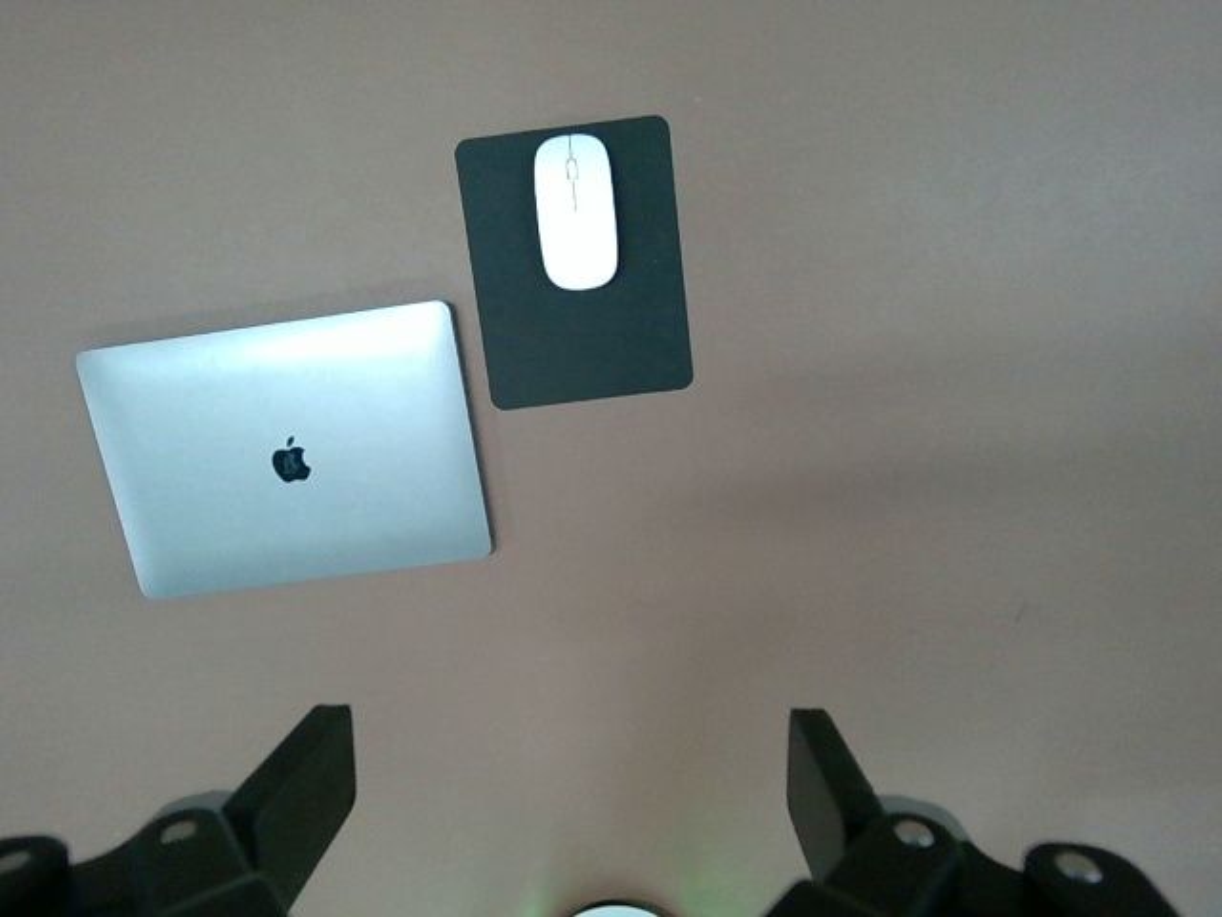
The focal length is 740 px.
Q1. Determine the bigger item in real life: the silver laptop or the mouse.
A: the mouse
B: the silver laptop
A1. B

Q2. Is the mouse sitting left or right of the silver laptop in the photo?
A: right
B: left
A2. A

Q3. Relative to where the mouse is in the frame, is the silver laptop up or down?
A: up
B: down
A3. B

